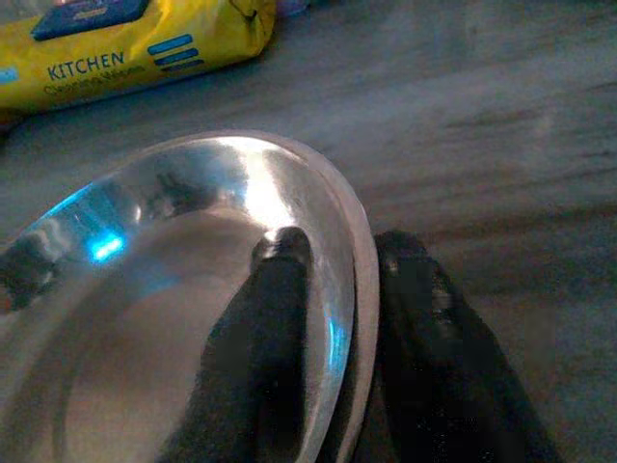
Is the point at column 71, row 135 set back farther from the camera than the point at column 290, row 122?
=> yes
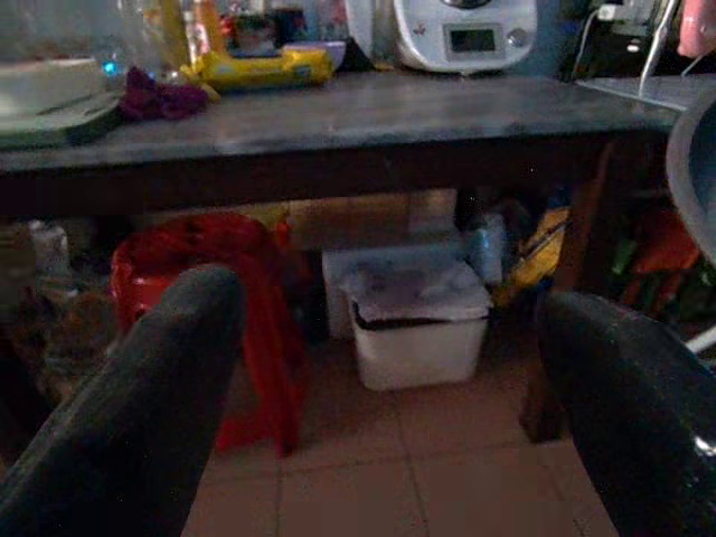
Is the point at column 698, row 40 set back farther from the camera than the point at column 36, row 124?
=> yes
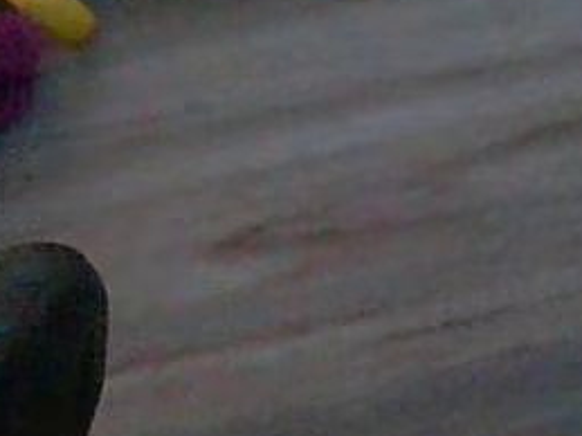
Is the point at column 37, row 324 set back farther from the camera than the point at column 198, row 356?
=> no
